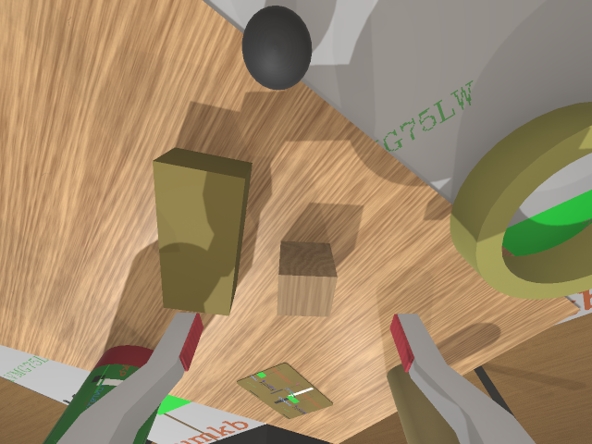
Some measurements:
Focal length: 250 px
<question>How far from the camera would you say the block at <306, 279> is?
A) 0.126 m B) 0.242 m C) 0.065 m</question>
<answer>A</answer>
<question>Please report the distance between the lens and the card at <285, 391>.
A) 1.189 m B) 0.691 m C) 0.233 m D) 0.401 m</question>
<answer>C</answer>
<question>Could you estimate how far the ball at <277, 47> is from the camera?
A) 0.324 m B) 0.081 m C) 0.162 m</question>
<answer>B</answer>
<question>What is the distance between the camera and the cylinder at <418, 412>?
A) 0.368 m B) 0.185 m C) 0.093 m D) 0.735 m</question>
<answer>B</answer>
